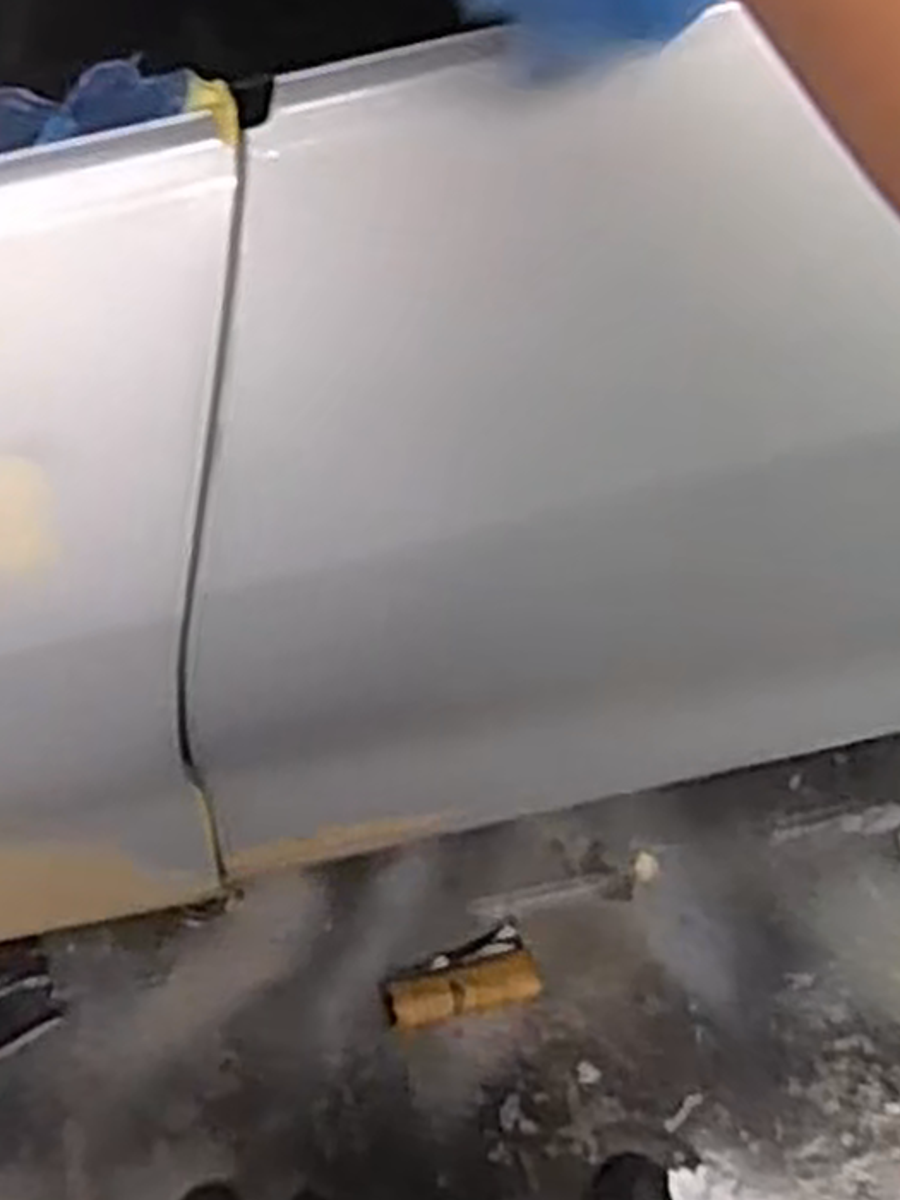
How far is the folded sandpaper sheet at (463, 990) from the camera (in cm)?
124.9
